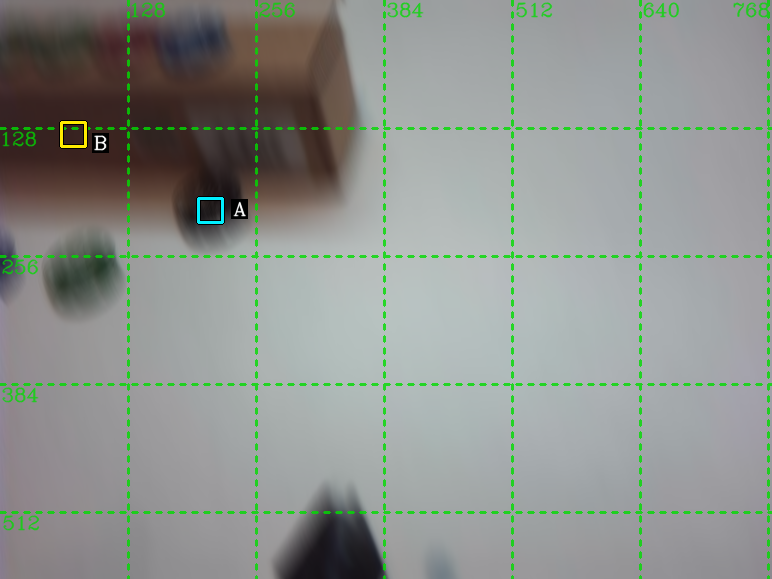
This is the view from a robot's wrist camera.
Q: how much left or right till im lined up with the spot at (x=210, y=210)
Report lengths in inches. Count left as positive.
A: +3.9
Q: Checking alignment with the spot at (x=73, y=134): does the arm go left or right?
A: left
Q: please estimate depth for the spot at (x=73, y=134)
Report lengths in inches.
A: 12.3
